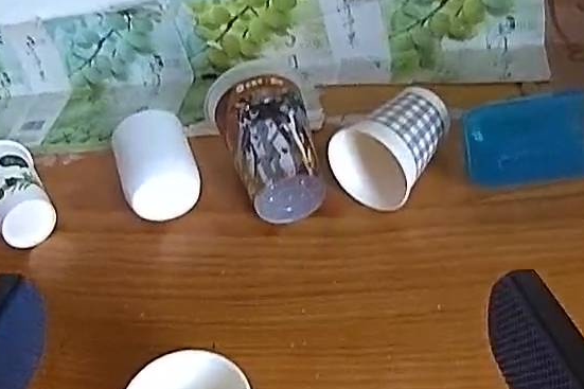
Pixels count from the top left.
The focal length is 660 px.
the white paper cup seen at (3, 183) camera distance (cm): 54.2
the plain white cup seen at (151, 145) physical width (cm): 6.3
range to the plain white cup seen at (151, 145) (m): 0.545
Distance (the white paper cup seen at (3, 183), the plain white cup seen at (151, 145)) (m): 0.139
